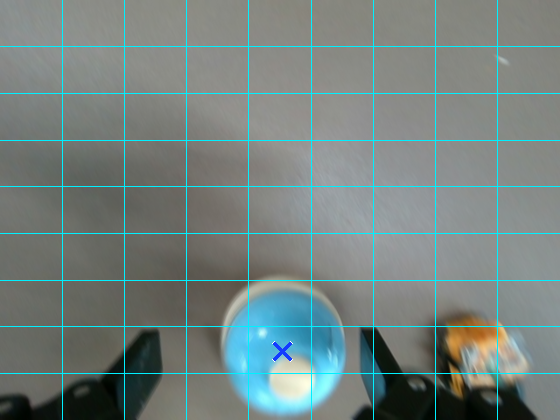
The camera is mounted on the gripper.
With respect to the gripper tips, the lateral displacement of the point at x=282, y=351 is 1.1 cm to the right.
